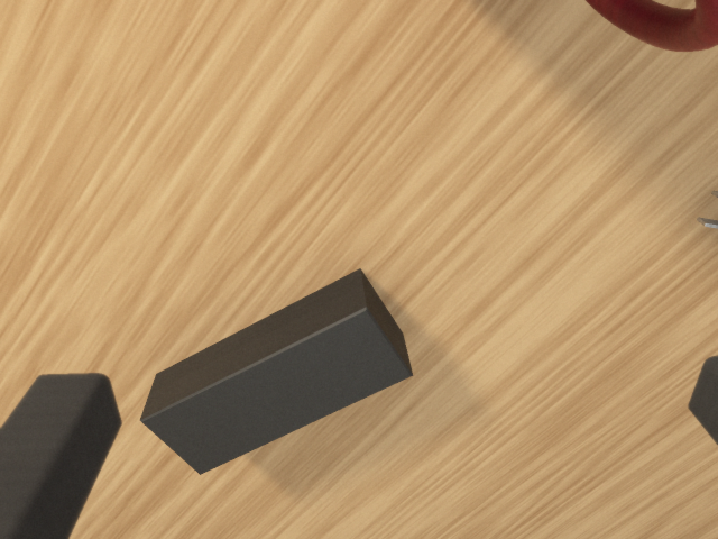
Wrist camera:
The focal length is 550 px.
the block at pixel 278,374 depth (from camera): 23.5 cm
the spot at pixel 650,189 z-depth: 24.0 cm
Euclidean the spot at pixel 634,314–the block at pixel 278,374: 17.7 cm
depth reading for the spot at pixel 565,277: 26.1 cm
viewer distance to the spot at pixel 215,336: 26.2 cm
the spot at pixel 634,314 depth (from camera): 27.5 cm
